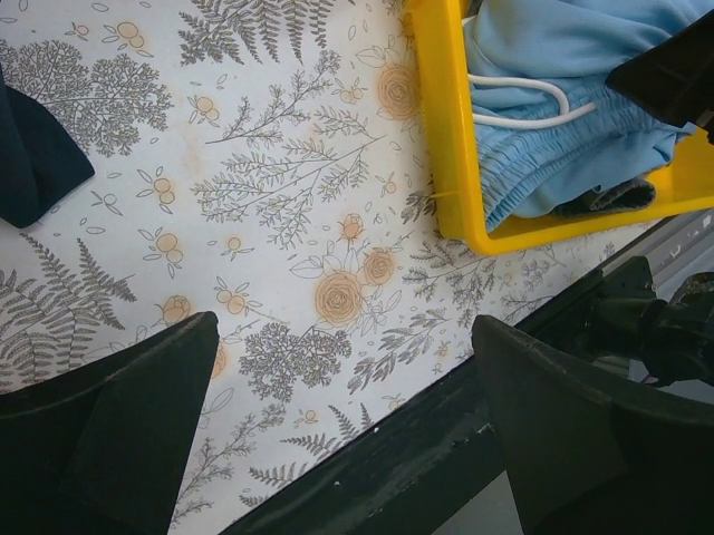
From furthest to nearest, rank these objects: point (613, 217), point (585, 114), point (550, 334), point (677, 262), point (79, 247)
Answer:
1. point (677, 262)
2. point (550, 334)
3. point (613, 217)
4. point (585, 114)
5. point (79, 247)

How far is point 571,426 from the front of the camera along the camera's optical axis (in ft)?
0.280

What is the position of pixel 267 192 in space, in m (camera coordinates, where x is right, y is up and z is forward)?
(-0.057, 0.056, 0.308)

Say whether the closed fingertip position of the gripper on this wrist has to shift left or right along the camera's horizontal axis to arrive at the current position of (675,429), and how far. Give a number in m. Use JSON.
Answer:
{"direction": "right", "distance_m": 0.046}

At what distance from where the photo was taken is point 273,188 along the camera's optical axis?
0.310 m

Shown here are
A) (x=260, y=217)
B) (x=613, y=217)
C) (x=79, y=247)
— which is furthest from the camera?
(x=613, y=217)

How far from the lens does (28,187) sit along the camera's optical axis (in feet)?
0.781

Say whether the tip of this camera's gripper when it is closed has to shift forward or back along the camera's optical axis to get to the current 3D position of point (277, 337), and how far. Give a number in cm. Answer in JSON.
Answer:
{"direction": "forward", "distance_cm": 16.6}

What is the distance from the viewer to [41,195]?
0.805 ft

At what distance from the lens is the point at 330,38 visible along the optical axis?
0.323m

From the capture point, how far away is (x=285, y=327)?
31.8 centimetres

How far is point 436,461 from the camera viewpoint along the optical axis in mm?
382

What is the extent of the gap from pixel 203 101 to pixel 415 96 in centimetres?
16.9

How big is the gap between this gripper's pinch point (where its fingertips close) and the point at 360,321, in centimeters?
19.6

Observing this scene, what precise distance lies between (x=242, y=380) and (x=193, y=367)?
0.186 metres

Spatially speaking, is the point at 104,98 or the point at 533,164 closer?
the point at 104,98

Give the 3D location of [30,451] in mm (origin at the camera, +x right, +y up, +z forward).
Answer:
(-46, -26, 63)

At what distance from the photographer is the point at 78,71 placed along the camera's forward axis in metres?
0.256

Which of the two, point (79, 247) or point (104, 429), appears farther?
point (79, 247)

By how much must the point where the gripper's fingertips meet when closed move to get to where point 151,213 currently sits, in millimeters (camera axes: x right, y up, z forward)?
(-124, 55, 127)

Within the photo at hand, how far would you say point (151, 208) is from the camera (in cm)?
27.6

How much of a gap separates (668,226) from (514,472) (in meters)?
0.540

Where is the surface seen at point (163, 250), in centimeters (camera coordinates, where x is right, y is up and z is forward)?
(-11.9, 1.4, 28.0)

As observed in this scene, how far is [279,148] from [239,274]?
93mm

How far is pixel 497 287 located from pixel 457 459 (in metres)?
0.161

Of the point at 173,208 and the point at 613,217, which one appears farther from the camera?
the point at 613,217

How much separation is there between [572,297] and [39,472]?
1.556ft
